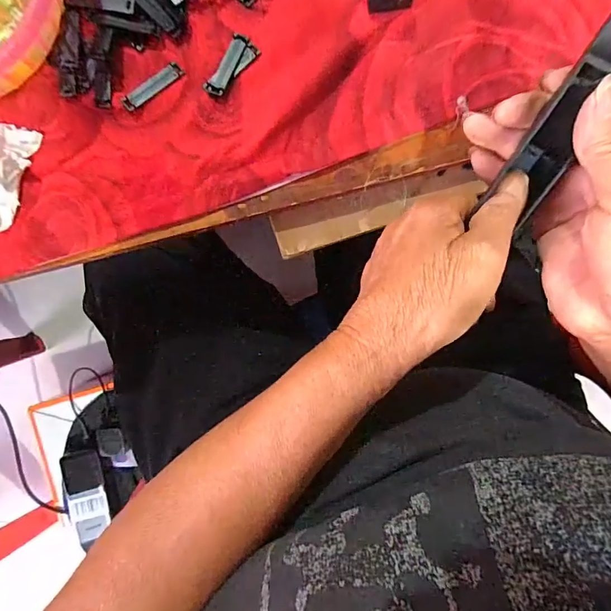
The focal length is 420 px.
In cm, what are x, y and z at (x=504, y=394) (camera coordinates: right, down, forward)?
(12.7, 5.7, 26.9)

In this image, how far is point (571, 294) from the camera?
21.6 centimetres

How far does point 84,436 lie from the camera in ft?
2.060

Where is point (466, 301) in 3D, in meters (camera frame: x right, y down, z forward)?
(0.075, -0.002, 0.197)

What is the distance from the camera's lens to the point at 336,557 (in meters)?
0.177

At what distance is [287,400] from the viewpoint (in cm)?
20.5

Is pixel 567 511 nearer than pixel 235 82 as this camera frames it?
Yes

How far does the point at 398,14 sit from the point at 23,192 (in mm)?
282

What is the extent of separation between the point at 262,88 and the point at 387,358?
209 mm

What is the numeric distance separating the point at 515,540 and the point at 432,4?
32.8 centimetres

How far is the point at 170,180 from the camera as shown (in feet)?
0.942

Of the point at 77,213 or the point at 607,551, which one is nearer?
the point at 607,551

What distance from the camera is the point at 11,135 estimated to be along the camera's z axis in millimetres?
271

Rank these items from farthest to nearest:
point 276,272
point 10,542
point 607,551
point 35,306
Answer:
point 35,306 > point 10,542 > point 276,272 > point 607,551

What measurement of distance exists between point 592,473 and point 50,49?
1.274ft

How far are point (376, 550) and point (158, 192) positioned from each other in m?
0.248

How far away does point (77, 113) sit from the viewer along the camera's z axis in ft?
0.923

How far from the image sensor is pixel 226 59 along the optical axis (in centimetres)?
28.7

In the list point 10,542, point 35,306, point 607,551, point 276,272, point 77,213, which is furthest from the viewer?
point 35,306

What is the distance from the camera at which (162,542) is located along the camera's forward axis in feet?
0.641

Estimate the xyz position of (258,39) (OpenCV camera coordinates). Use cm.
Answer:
(-3.3, -18.3, 29.0)

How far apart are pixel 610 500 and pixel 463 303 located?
9.9 centimetres

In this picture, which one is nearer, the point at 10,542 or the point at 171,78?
the point at 171,78
